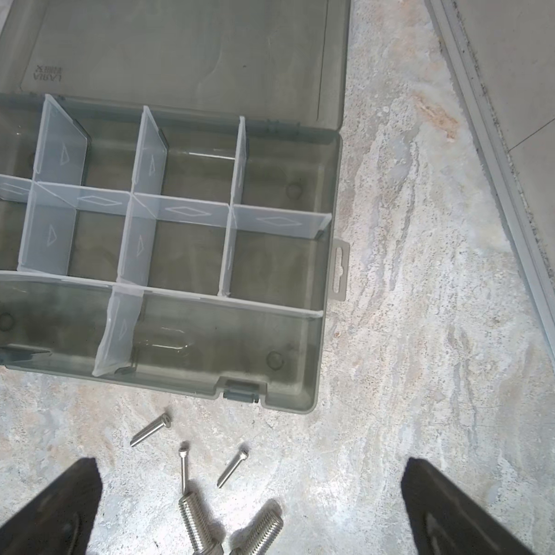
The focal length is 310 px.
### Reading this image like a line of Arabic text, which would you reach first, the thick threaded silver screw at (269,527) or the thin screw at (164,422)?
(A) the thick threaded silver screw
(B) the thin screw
A

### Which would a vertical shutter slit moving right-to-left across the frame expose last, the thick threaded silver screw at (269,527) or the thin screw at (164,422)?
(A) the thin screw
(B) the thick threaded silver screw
A

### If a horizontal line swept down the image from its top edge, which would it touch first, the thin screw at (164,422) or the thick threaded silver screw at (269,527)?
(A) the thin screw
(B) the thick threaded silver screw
A

